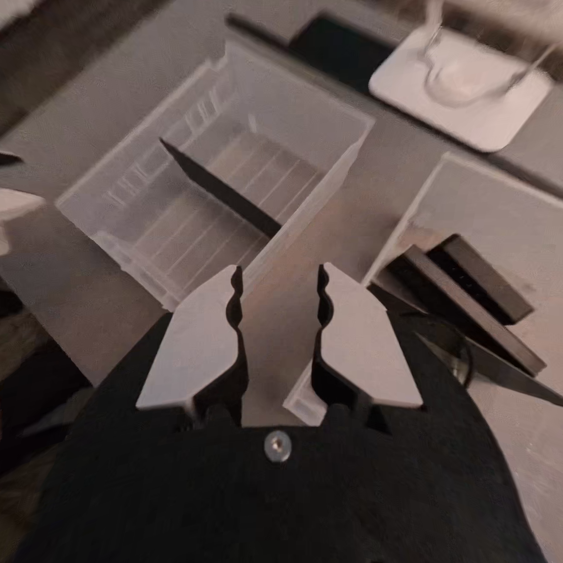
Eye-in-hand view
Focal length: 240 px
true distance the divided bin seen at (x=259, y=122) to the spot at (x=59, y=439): 64.4 cm
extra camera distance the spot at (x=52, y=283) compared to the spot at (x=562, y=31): 13.7 cm
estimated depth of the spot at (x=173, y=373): 7.0 cm
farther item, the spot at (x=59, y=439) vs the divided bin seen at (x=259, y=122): the spot at (x=59, y=439)
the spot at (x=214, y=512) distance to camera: 4.1 cm
